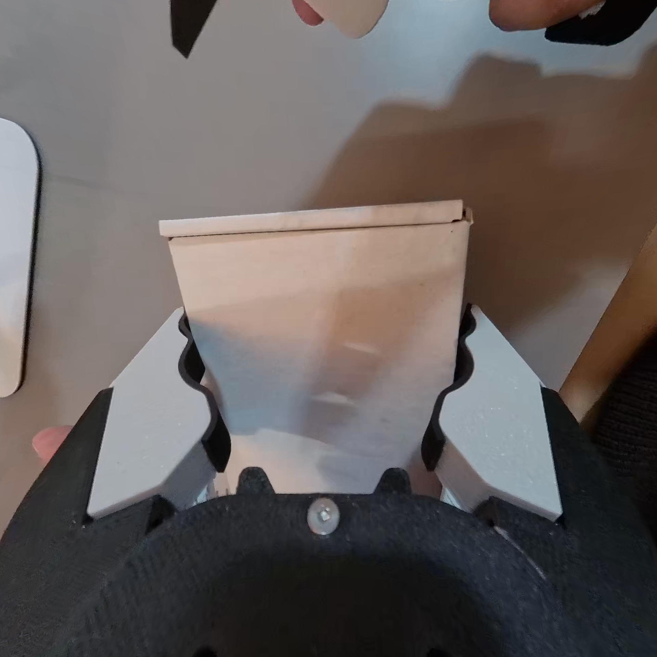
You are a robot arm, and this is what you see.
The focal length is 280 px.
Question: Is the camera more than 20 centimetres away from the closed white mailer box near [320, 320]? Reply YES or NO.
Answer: NO

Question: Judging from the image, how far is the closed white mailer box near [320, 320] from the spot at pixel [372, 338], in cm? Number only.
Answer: 2

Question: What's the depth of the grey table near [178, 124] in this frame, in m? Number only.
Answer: 0.18

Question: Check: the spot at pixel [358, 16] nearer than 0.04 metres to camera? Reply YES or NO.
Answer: NO

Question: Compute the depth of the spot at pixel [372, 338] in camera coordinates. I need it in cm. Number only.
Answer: 10

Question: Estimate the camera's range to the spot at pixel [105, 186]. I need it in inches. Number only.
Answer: 8

